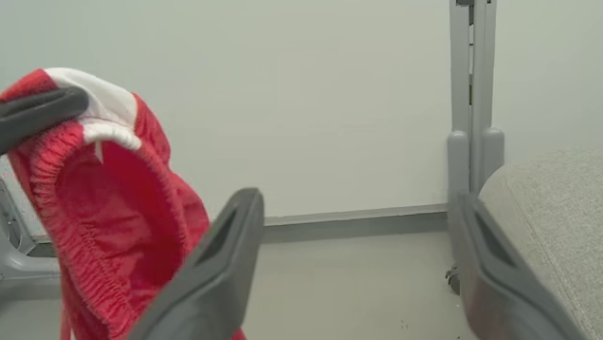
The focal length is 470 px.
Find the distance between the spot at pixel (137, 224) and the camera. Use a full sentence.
The camera's distance to the spot at pixel (137, 224) comes out to 21.9 cm.
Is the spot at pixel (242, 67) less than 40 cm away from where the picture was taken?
No.
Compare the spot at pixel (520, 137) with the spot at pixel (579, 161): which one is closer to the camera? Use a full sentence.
Of the spot at pixel (520, 137) and the spot at pixel (579, 161), the one in front from the camera's view is the spot at pixel (579, 161).
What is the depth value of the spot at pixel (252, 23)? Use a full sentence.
The range from the camera to the spot at pixel (252, 23) is 82.8 cm.
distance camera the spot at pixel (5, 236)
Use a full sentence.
The picture puts the spot at pixel (5, 236) at a depth of 95.7 cm.
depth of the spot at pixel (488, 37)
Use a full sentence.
The camera depth at the spot at pixel (488, 37) is 78.5 cm.
